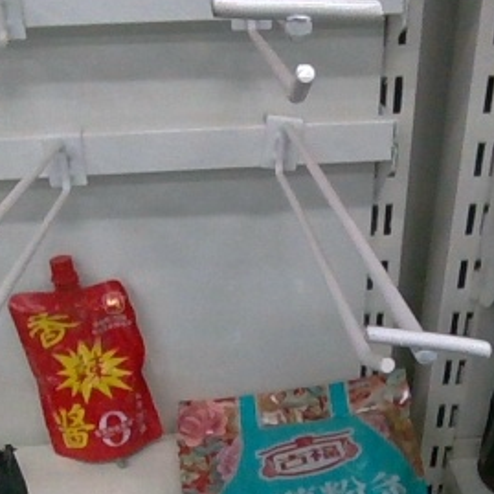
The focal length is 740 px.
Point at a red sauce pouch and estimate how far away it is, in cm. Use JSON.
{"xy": [78, 331], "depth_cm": 57.6}
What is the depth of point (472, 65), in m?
0.528
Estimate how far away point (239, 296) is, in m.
0.593
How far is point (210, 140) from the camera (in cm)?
49.6
